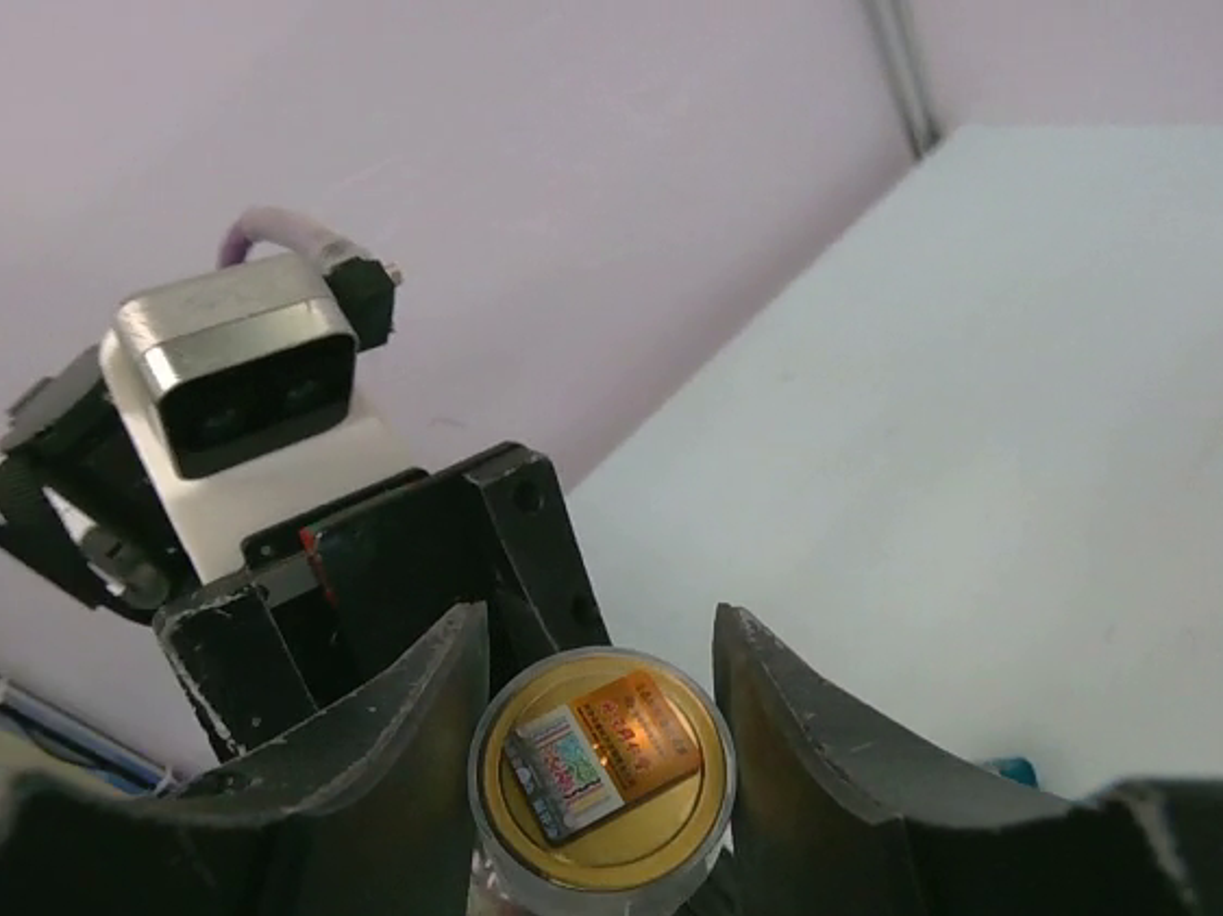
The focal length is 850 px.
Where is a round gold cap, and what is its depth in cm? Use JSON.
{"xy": [640, 843], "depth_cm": 11.1}
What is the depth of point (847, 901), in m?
0.069
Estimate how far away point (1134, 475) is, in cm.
53.0
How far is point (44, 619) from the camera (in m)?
0.684
